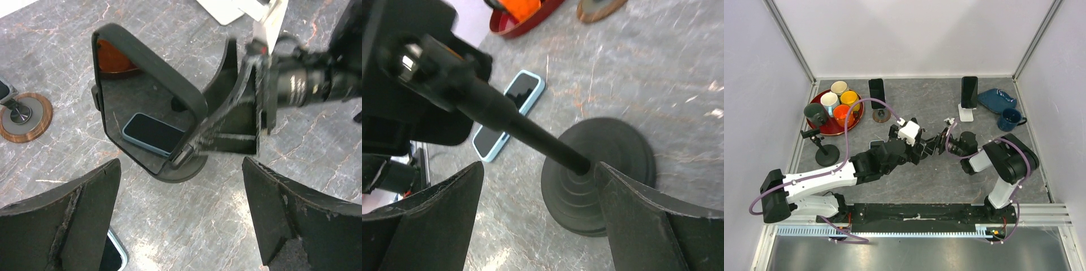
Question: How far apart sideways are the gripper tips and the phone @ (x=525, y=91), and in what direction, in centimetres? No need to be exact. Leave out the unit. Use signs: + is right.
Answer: -2

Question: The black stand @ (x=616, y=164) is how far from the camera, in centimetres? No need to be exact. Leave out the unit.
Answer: 19

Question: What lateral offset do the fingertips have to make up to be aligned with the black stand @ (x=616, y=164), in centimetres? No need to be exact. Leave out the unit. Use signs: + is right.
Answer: 7

